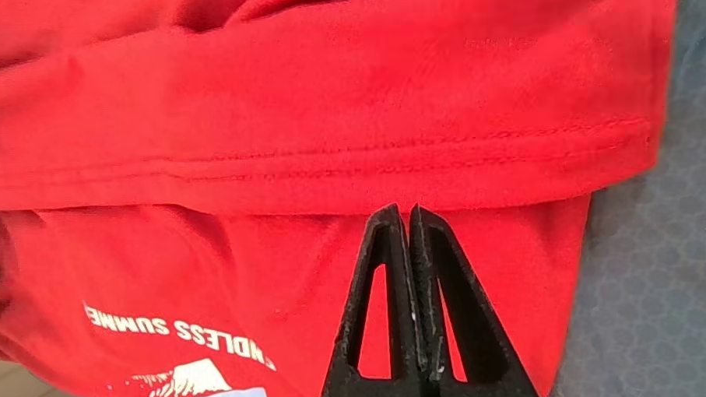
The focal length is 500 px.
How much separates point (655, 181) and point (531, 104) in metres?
0.058

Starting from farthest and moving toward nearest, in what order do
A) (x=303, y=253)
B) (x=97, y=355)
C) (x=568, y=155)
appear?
(x=97, y=355) > (x=303, y=253) > (x=568, y=155)

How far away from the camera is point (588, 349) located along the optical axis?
0.176 metres

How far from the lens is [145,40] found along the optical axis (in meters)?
0.186

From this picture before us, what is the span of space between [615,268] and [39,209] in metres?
0.257

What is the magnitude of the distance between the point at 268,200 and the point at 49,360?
0.751 feet

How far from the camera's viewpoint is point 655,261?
0.162m

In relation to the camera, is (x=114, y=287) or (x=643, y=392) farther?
(x=114, y=287)

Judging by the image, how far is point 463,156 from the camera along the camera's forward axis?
0.141m

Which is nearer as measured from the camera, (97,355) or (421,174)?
(421,174)

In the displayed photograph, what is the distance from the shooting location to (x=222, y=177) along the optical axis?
0.581ft

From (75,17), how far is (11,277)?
17.2cm

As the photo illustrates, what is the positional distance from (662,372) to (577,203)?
6.7 cm

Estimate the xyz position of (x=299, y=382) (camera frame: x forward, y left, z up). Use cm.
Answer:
(19.8, 2.1, -7.4)

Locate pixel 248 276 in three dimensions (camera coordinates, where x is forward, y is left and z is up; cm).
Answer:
(19.9, 4.1, -3.1)

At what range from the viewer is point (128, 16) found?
20.6 centimetres

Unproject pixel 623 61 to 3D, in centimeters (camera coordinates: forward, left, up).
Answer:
(12.7, -6.9, 3.5)

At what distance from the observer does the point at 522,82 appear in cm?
13.2

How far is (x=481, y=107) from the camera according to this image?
137 mm

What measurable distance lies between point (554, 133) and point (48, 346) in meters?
0.309

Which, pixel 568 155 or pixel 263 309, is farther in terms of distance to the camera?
pixel 263 309

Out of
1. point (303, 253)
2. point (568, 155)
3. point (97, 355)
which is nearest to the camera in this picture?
point (568, 155)

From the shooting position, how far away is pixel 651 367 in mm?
168
